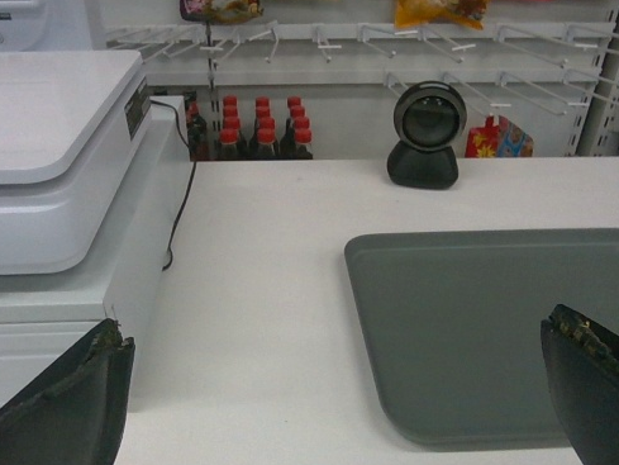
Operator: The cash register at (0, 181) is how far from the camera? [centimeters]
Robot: 27.8
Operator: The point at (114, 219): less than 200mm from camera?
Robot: no
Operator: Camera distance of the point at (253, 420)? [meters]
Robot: 0.370
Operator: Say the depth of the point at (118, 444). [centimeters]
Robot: 9.9
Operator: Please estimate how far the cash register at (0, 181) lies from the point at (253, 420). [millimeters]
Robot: 229
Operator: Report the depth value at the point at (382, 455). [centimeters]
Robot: 34.9
